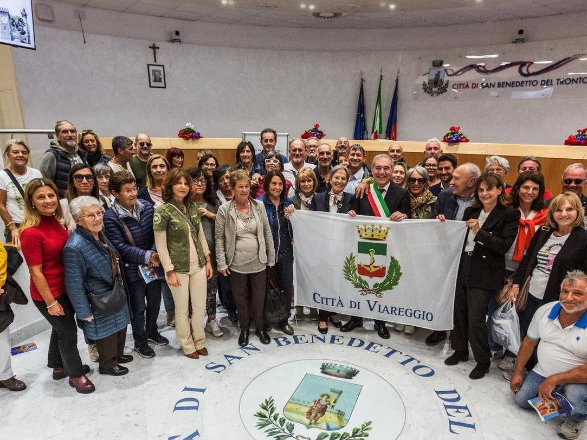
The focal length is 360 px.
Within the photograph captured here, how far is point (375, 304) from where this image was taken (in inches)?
138

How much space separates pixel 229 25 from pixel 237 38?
0.35 metres

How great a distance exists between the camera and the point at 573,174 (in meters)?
2.85

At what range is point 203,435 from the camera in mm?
2382

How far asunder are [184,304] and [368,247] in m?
1.71

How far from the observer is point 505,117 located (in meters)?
8.56

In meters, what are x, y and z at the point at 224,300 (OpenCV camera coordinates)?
(-0.70, 0.83, 3.76)

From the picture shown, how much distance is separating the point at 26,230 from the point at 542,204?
11.9ft

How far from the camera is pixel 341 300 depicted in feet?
11.9

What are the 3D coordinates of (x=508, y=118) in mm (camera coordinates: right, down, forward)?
(5089, -2381, 8530)

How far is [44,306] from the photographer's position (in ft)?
8.65

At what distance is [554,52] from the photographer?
777cm

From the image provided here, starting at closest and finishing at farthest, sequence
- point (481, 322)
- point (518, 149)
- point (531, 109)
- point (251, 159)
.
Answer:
point (481, 322) < point (251, 159) < point (518, 149) < point (531, 109)

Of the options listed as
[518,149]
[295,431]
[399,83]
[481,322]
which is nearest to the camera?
[295,431]

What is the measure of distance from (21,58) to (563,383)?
1017 centimetres

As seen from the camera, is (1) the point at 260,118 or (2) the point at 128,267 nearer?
(2) the point at 128,267

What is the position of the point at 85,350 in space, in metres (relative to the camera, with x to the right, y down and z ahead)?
(-1.91, 1.21, 3.39)

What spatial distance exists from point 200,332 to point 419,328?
2185 mm

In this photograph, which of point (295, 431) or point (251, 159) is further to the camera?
point (251, 159)

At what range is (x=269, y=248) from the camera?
334 centimetres

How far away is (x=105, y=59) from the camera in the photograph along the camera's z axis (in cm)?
852

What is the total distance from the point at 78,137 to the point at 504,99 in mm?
8741

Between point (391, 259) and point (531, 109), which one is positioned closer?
point (391, 259)
